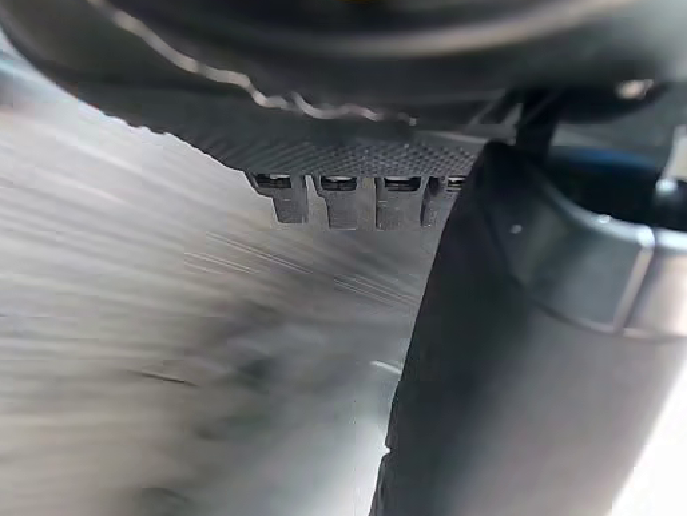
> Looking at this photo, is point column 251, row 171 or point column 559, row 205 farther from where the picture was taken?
point column 251, row 171
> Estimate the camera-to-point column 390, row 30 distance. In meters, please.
0.041 metres
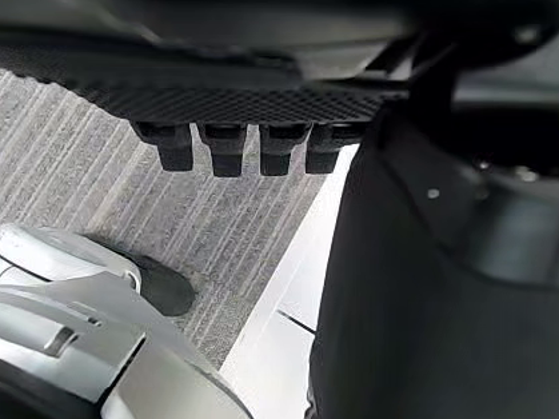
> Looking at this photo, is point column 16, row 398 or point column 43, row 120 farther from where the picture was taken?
point column 43, row 120
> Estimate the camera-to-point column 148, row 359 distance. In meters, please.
0.093 metres
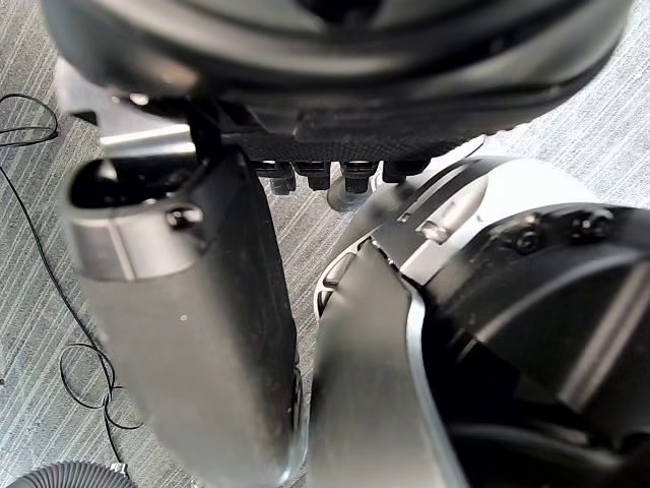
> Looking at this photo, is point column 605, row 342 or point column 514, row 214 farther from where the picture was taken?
point column 514, row 214
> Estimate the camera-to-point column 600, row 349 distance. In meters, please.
0.064 metres
